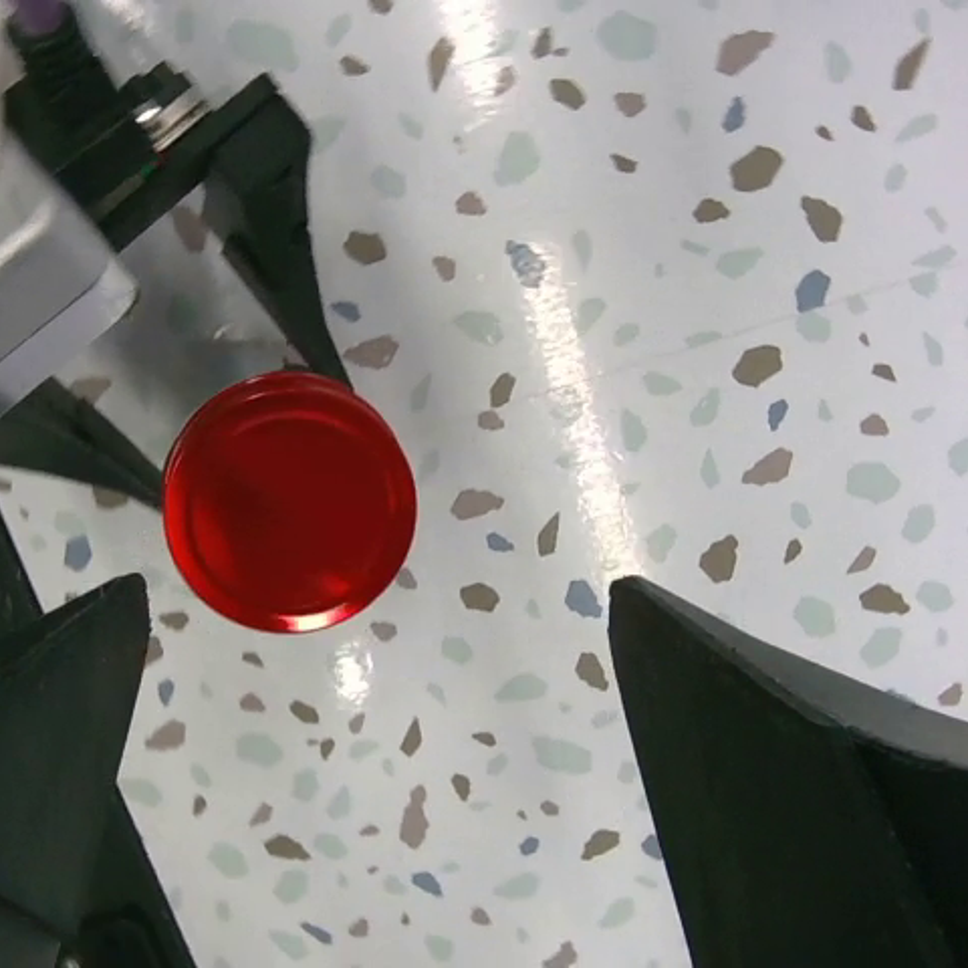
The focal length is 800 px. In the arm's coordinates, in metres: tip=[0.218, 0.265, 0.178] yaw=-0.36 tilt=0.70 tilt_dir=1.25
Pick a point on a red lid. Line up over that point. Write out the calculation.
Red lid: pixel (289, 474)
Going straight down, the gripper lands at: (385, 535)
Gap right in the image ~ -0.022 m
Gap up in the image ~ 0.016 m
Image right, in the arm's axes = (cos(yaw), sin(yaw)) = (cos(-0.36), sin(-0.36)) = (0.936, -0.352)
Image up, in the arm's axes = (-sin(yaw), cos(yaw)) = (0.352, 0.936)
Move = gap right * image right + gap up * image up = -0.022 * (0.936, -0.352) + 0.016 * (0.352, 0.936) = (-0.015, 0.023) m
Goal = tip + move = (0.218, 0.265) + (-0.015, 0.023) = (0.203, 0.288) m
Distance to move = sqrt((-0.015)**2 + 0.023**2) = 0.027 m
Lined up before the move (within 0.02 m)? 0.027 >= 0.02, so no
